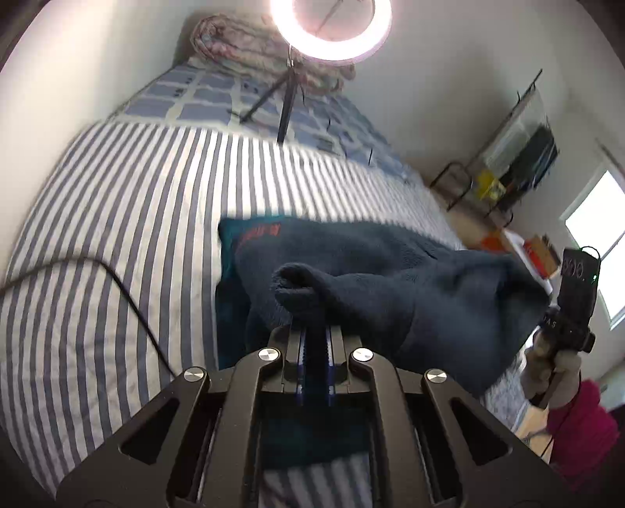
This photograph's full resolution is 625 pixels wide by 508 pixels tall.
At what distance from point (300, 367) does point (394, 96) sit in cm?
182.0

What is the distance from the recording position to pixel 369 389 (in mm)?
64

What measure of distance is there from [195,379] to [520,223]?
377.8 centimetres

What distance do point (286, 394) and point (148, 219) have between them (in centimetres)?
25.5

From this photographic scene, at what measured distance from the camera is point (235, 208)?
31.4cm

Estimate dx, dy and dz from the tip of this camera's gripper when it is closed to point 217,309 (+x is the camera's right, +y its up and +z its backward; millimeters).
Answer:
(-90, -23, -81)

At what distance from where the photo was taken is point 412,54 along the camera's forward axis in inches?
44.44

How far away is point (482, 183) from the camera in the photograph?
196.4 centimetres

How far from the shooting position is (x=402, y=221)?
52.6cm

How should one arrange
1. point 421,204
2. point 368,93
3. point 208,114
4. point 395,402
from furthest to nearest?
point 368,93, point 421,204, point 208,114, point 395,402

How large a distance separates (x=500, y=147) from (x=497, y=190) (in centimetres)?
54.6

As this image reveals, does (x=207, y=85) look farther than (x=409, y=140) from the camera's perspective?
No

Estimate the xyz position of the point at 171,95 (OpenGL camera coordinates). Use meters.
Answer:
(-0.372, 0.401, -0.462)

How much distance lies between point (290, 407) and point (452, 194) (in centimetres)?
260.2

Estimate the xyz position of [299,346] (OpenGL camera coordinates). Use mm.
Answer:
(-5, -35, -82)

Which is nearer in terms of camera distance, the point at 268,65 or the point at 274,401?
the point at 274,401

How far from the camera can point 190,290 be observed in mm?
214

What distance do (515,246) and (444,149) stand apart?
104.3cm

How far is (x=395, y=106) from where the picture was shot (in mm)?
1460

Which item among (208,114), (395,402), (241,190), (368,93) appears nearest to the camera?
(395,402)

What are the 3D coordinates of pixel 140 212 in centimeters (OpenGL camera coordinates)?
(-19.9, 4.1, -22.6)

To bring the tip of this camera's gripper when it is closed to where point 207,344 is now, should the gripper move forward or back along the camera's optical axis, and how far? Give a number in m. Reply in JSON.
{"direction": "forward", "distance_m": 0.062}

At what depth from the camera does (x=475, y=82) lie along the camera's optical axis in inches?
49.88

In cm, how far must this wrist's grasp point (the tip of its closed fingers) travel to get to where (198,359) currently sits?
12.8

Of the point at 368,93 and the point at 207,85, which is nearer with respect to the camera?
the point at 207,85

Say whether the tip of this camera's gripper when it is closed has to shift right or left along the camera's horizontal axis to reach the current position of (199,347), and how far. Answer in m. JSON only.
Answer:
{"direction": "left", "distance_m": 0.102}

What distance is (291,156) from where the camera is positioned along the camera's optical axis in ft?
1.59
